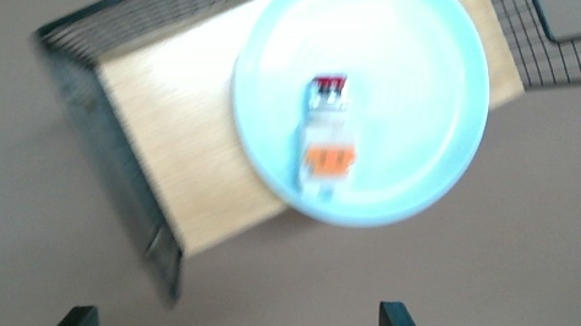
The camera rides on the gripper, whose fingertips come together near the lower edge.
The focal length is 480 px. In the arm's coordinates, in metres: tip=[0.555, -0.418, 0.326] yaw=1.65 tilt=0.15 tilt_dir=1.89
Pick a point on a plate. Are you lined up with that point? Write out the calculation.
Plate: pixel (374, 21)
Where the gripper would land: (221, 211)
Error right in the image ≈ 0.112 m
Error up in the image ≈ 0.134 m
Image right, in the arm's axes = (cos(yaw), sin(yaw)) = (cos(1.65), sin(1.65)) = (-0.079, 0.997)
Image up, in the arm's axes = (-sin(yaw), cos(yaw)) = (-0.997, -0.079)
Move = error right · image right + error up · image up = 0.112 · (-0.079, 0.997) + 0.134 · (-0.997, -0.079) = (-0.142, 0.101) m
Goal = tip + move = (0.555, -0.418) + (-0.142, 0.101) = (0.413, -0.317) m
Distance to move = √((-0.142)² + 0.101²) = 0.174 m
Lined up (within 0.02 m)? 0.174 ≥ 0.02, so no
